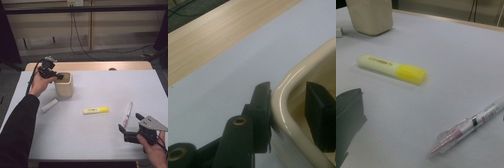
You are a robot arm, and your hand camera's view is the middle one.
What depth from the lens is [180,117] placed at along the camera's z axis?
188 millimetres

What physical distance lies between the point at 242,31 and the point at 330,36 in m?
0.137

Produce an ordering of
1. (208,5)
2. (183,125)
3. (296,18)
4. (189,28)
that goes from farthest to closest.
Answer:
1. (208,5)
2. (189,28)
3. (296,18)
4. (183,125)

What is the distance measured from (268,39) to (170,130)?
0.163 m

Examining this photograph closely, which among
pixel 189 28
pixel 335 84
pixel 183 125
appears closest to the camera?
pixel 335 84

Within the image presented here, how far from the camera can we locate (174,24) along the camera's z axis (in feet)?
4.027

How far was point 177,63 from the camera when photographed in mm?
250

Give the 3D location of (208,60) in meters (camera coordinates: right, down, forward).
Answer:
(-0.062, -0.035, 0.248)

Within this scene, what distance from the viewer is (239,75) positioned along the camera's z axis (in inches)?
8.12

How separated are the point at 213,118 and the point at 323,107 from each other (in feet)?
0.454

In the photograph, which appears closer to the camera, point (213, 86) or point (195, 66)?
point (213, 86)

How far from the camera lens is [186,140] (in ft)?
0.578

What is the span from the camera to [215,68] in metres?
0.213

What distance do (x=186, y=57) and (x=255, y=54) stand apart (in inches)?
4.17

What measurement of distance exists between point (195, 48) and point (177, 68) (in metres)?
0.040

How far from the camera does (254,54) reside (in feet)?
0.716

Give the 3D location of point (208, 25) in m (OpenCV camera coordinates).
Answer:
(-0.070, -0.096, 0.278)

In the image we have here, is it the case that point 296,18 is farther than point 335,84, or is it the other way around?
point 296,18

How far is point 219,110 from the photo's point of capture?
188 millimetres

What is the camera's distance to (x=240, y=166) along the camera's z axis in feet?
0.161

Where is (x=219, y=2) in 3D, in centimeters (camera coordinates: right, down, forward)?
(-25.3, -63.9, 131.4)

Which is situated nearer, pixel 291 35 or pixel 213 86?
pixel 213 86

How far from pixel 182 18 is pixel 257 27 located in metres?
1.161
